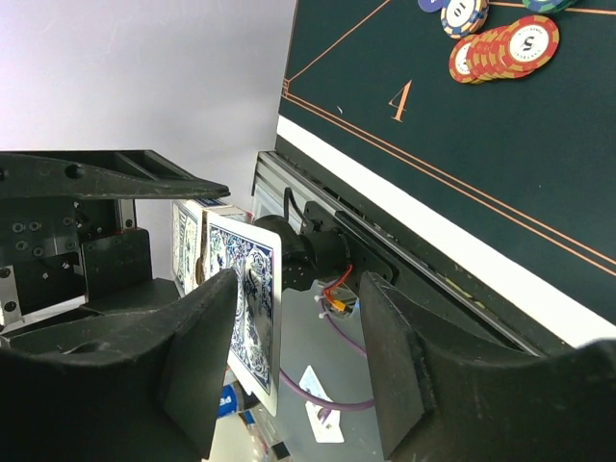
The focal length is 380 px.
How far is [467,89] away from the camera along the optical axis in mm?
349

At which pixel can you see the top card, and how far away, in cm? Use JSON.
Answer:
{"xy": [245, 308], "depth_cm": 15.3}

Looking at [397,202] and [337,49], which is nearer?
[397,202]

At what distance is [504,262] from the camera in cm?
33.5

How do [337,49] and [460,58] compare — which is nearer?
[460,58]

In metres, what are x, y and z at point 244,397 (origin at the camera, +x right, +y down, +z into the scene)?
(-0.126, 0.347, 0.778)

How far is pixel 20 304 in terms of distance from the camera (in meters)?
0.22

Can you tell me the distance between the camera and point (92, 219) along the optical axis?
25.1 cm

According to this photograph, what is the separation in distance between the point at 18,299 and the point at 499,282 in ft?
1.19

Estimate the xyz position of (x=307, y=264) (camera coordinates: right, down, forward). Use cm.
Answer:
(0.2, 4.1, 45.8)

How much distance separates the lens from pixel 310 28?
21.66 inches

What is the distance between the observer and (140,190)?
0.21 m

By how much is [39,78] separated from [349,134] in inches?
16.48

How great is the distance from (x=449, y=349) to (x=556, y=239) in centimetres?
28.1

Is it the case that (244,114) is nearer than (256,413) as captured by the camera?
Yes

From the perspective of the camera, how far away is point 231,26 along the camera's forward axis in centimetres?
58.5

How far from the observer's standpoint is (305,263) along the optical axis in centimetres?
45.5

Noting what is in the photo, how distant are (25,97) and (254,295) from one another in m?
0.54
